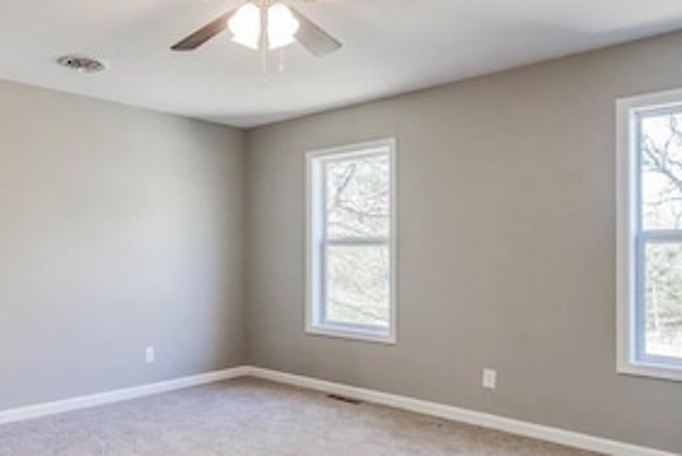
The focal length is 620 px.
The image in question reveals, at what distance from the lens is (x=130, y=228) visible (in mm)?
4918

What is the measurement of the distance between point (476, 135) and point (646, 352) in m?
1.75

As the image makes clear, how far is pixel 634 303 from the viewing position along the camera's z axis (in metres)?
4.07

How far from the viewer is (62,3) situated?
2931mm

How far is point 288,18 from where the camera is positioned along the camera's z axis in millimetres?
2572

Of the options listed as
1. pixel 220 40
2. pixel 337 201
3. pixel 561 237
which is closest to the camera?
pixel 220 40

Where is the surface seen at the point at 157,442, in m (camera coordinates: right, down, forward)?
(-1.17, 1.36, 3.69)

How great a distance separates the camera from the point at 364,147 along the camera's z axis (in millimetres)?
5251

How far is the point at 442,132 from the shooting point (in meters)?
4.84

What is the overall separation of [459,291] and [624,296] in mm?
1046

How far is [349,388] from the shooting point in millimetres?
5227

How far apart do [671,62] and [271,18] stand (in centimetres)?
252

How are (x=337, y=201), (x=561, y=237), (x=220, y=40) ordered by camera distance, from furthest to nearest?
1. (x=337, y=201)
2. (x=561, y=237)
3. (x=220, y=40)

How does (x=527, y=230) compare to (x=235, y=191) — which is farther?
(x=235, y=191)

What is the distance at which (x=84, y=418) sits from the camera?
13.6 ft

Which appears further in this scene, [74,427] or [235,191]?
[235,191]

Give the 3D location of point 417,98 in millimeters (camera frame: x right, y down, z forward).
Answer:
(513, -952, 4981)

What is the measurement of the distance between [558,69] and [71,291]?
368 cm

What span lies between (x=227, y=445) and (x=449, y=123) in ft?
9.07

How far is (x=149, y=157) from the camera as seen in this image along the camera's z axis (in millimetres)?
5100

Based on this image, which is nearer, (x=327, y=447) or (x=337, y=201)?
(x=327, y=447)

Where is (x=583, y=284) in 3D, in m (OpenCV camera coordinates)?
(1.44, 0.37, 4.21)

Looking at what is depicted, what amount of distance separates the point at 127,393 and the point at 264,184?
7.56 ft
